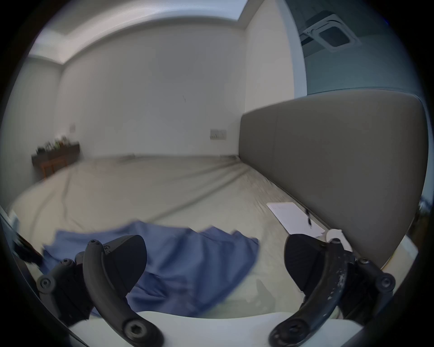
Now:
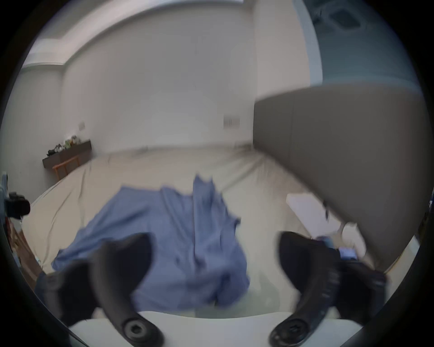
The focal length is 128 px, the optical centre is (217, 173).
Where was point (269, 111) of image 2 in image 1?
[254, 124]
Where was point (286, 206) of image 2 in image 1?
[268, 214]
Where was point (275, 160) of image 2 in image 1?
[258, 172]
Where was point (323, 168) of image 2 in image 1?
[305, 177]
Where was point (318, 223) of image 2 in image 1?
[301, 229]
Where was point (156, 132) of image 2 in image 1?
[143, 141]
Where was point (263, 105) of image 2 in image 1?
[249, 118]
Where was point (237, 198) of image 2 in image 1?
[218, 206]
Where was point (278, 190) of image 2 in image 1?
[259, 199]
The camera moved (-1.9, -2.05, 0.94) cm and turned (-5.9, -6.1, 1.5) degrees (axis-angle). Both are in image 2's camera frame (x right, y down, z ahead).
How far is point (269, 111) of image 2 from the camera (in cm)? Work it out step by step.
In image 1: (254, 124)
Lens distortion: too large to triangulate
Depth by eye ~ 86.6 cm
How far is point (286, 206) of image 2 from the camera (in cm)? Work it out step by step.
In image 1: (268, 214)
Lens distortion: too large to triangulate
Depth by eye ~ 43.6 cm
